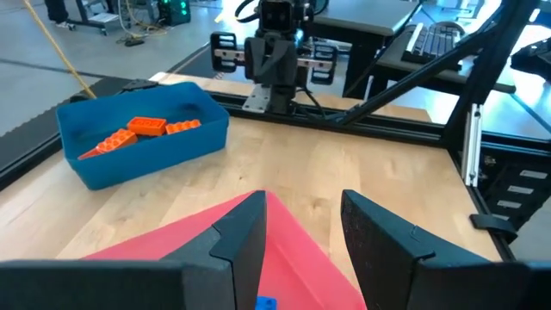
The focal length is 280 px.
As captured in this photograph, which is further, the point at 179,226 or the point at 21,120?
the point at 21,120

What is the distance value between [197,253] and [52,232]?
416mm

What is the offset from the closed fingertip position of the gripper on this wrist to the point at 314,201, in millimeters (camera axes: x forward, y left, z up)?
(328, -47, -49)

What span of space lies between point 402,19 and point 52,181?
98.3 centimetres

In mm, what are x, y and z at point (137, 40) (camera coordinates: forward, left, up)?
(3544, 1802, 1498)

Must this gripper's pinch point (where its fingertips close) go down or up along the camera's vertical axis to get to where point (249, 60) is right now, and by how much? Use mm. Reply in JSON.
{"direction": "up", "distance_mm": 153}

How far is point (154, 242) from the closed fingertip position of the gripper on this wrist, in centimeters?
25.2

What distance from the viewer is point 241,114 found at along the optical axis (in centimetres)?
62.0

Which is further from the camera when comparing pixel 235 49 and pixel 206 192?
pixel 206 192

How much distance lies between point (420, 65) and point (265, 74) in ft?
2.013

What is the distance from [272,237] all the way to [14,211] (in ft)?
1.179

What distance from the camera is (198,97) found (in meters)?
0.592

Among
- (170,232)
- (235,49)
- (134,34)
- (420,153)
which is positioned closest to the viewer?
(170,232)

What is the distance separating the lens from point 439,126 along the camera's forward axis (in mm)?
610

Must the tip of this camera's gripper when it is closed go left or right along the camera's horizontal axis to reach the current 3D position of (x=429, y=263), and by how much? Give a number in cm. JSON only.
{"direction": "right", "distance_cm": 2.0}

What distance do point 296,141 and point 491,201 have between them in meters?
0.460

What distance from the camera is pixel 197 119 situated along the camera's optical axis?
23.30 inches

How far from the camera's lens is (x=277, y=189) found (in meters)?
0.454

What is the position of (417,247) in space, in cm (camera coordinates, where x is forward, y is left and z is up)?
(6.2, -3.1, -2.0)

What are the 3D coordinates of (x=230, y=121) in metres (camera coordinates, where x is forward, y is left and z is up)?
(0.606, 0.103, 0.078)

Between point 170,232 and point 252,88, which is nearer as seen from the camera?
point 170,232

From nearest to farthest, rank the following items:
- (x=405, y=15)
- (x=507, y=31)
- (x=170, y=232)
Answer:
(x=170, y=232), (x=507, y=31), (x=405, y=15)

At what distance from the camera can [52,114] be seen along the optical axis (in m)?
2.130

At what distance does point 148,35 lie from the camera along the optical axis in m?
3.777

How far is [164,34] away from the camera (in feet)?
12.672

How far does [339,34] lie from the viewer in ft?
2.652

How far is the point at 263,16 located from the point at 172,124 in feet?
0.891
